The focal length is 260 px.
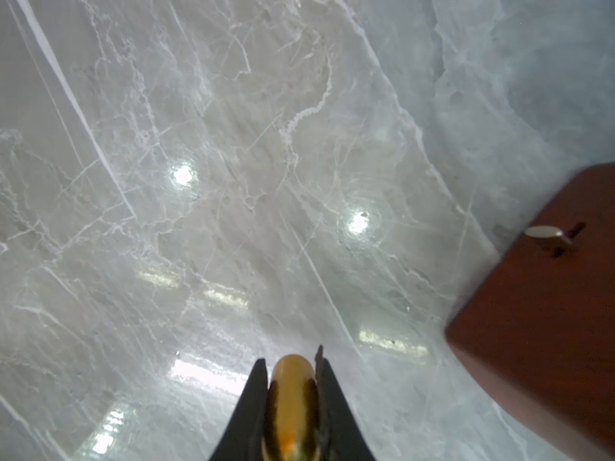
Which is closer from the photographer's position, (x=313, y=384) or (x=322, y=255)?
(x=313, y=384)

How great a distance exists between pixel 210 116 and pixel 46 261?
0.107m

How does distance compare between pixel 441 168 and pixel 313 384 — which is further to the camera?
pixel 441 168

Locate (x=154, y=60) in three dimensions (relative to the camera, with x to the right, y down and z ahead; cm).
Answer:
(-7.4, -7.7, 11.9)

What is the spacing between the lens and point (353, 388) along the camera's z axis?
0.129 meters

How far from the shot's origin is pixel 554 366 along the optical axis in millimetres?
86

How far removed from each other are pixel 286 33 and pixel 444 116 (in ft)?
0.269

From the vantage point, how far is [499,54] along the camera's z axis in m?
0.122

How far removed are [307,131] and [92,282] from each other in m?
0.127

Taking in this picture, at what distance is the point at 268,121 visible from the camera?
0.122m

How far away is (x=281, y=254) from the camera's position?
0.409 feet

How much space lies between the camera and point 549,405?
0.271ft

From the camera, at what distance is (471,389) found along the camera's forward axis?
0.425 feet

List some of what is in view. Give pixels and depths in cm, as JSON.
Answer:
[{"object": "rounded gold cap", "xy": [293, 395], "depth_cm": 7.9}]

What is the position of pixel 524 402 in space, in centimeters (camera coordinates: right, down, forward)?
(7.5, 5.5, 9.5)

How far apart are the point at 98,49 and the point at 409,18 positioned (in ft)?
0.490

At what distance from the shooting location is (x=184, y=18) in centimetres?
11.8

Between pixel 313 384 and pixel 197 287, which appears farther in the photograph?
pixel 197 287
